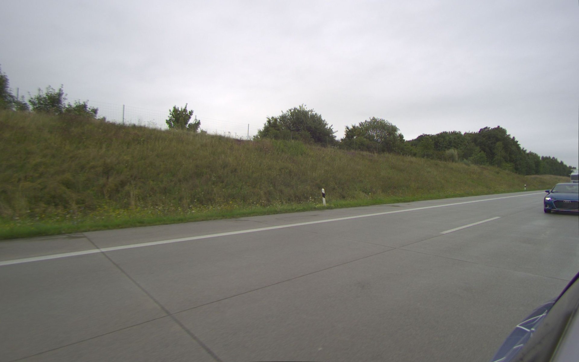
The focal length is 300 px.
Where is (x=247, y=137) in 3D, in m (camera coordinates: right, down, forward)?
(-3.46, -3.54, 27.41)

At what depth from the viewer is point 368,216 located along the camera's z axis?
12.1 metres

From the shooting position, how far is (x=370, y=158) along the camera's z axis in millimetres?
36374

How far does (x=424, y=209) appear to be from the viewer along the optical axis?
15.2 metres

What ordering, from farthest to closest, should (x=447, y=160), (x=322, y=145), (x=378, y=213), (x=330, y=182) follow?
(x=447, y=160), (x=322, y=145), (x=330, y=182), (x=378, y=213)

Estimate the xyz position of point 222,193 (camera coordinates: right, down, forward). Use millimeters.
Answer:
(-3369, 828, 15882)

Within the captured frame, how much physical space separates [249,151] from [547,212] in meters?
18.4

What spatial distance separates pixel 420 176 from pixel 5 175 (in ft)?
123

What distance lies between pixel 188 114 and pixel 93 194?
20620 millimetres

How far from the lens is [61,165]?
13.4 metres

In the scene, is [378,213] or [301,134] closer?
[378,213]

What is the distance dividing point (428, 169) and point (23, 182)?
43783 mm

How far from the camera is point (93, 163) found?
1435 centimetres

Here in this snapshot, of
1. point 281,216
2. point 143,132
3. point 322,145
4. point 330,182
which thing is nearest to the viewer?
point 281,216

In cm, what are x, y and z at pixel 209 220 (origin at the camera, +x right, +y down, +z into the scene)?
(-268, 147, 1051)

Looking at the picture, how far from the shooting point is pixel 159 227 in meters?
9.05

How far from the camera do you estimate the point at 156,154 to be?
18.1 metres

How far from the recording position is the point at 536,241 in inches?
287

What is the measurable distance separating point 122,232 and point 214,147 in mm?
14313

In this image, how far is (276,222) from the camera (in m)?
10.4

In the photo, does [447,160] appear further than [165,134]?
Yes

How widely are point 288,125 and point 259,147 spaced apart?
43.1ft
